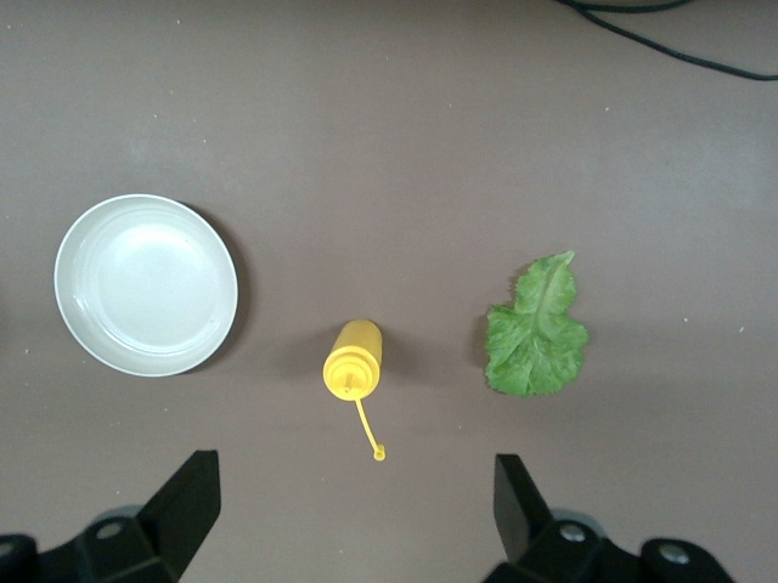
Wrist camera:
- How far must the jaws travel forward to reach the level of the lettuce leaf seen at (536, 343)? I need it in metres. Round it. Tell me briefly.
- 0.35 m forward.
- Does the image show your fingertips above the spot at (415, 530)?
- Yes.
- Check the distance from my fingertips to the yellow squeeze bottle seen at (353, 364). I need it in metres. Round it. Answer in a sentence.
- The yellow squeeze bottle seen at (353, 364) is 0.22 m away.
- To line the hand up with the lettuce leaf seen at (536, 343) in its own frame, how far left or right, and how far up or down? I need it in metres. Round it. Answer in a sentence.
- To center the lettuce leaf seen at (536, 343) on the tool axis, the gripper moves 0.17 m to the right and 0.04 m down.
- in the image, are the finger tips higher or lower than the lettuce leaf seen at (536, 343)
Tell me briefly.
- In the image, the finger tips appear lower than the lettuce leaf seen at (536, 343).
